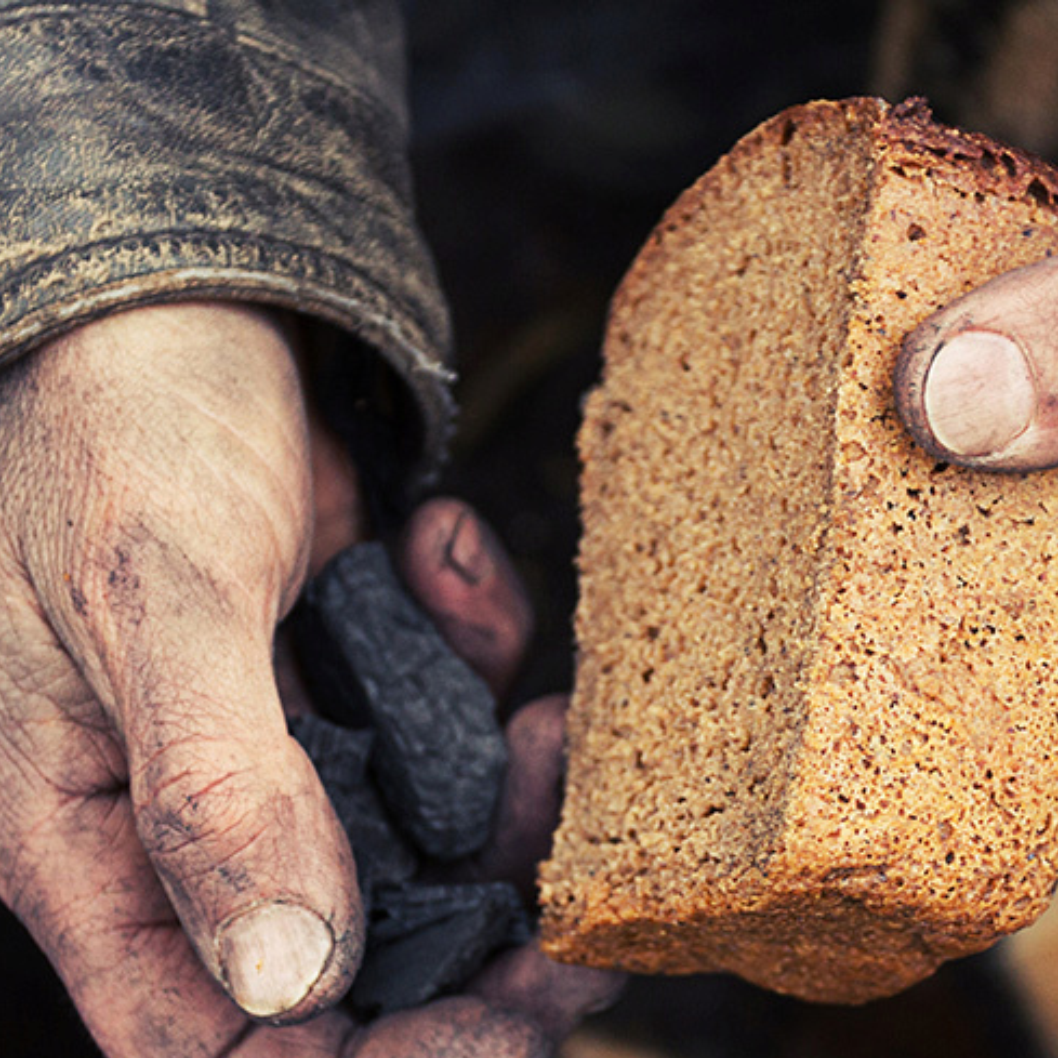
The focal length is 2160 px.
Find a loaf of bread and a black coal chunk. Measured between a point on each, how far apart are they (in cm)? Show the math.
Loaf of bread: at (827, 580), depth ≈ 27.5 cm
Black coal chunk: at (403, 702), depth ≈ 31.7 cm
Gap across the image ≈ 6.2 cm
Depth gap = 31.7 − 27.5 = 4.2 cm
Straight-line distance = √(gap across the image² + depth gap²) = √(6.2² + 4.2²) = 7.5 cm
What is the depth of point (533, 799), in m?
0.326
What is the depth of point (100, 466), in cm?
28.2
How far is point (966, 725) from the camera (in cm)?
27.7
